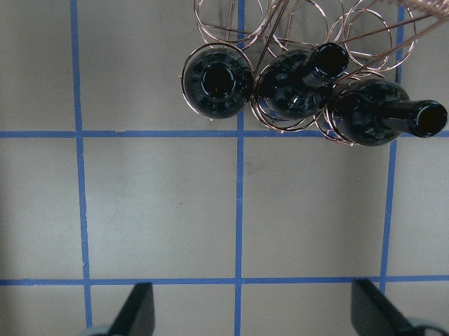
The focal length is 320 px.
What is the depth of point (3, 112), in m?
0.48
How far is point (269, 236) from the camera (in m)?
0.51
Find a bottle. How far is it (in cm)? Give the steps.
Pixel: (295, 87)
Endpoints: (282, 54), (326, 97)
Apparent span = √((326 − 282)² + (97 − 54)²) = 62 px
Actual span ≈ 6.1 cm
Distance = focal length × actual span ÷ apparent span = 320 × 6.1 ÷ 62 = 31.5 cm
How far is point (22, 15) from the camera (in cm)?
46.2
